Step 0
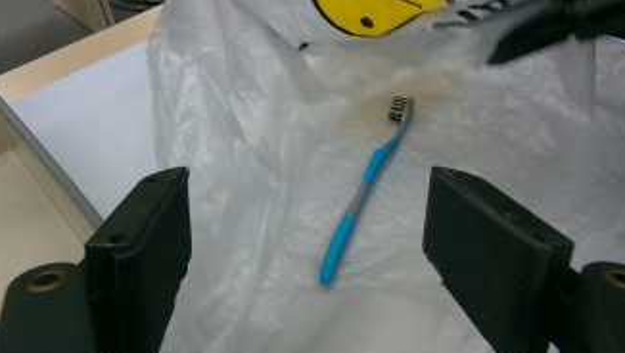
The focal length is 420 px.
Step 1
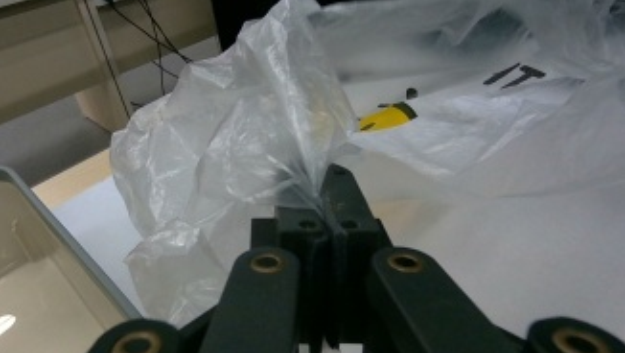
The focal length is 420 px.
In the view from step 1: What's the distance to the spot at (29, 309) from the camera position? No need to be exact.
~0.28 m

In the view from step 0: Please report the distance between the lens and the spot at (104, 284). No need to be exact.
~0.07 m

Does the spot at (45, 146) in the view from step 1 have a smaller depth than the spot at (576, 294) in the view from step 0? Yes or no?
No

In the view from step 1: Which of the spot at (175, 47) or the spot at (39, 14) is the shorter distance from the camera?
The spot at (39, 14)

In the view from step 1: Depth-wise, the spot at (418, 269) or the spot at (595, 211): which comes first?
The spot at (418, 269)

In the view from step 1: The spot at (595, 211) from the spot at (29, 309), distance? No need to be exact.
~0.42 m

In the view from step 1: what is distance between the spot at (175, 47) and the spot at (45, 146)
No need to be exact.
~0.83 m

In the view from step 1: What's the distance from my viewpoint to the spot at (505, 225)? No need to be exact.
~0.32 m

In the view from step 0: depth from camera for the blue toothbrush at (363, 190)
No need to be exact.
~0.29 m

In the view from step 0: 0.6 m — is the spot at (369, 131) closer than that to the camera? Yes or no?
Yes

